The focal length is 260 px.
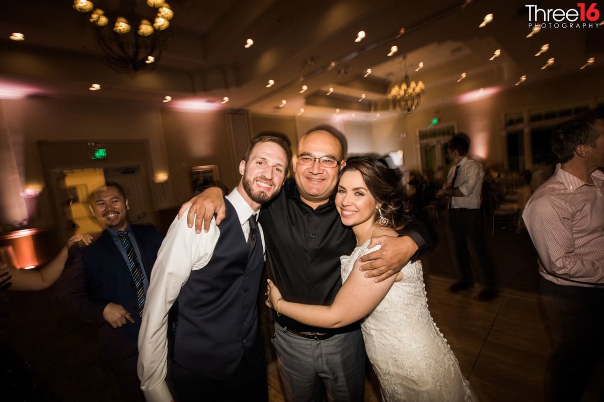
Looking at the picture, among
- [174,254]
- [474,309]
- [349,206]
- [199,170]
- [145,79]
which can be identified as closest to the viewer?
[174,254]

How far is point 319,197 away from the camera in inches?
59.3

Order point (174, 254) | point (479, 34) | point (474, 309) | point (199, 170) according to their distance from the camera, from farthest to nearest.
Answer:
point (199, 170), point (479, 34), point (474, 309), point (174, 254)

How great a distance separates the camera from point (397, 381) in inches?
51.0

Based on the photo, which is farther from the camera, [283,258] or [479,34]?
[479,34]

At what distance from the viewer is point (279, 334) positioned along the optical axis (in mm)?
1605

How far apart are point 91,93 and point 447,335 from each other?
8215 millimetres

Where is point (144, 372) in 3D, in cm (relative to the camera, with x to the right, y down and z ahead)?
(-66, 72, 110)

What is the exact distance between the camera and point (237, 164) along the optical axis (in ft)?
29.2

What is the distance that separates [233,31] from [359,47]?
2.59 m

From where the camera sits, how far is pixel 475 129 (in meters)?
8.23

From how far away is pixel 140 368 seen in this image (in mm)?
1104

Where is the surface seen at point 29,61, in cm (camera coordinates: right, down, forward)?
(-510, -263, 490)

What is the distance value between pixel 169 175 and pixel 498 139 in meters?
9.82

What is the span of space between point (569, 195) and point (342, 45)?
4.55 metres

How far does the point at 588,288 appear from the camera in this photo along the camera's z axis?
1.51 m

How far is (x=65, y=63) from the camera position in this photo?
5.24m

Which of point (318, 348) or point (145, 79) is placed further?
point (145, 79)

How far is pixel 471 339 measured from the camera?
2682mm

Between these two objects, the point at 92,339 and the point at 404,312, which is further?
the point at 92,339

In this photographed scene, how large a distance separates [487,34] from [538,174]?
278cm

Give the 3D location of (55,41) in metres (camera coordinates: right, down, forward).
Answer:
(-4.46, -2.89, 4.74)

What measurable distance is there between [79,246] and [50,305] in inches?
177
